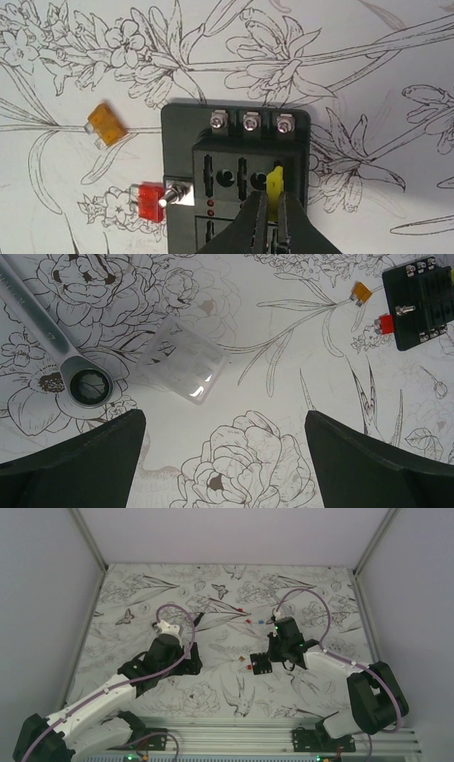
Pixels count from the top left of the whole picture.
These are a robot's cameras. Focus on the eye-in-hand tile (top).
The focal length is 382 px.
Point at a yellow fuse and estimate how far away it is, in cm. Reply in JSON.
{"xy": [274, 184], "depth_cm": 14.6}
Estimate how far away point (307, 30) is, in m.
0.160
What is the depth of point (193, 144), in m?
0.179
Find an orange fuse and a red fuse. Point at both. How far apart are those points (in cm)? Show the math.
Orange fuse: pixel (106, 123), depth ≈ 18.9 cm
Red fuse: pixel (146, 202), depth ≈ 19.6 cm
Difference across the image ≈ 4.4 cm
Depth difference = 19.6 − 18.9 = 0.7 cm
Total distance = √(difference across the image² + depth difference²) = √(4.4² + 0.7²) = 4.5 cm
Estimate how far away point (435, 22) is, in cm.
14.8
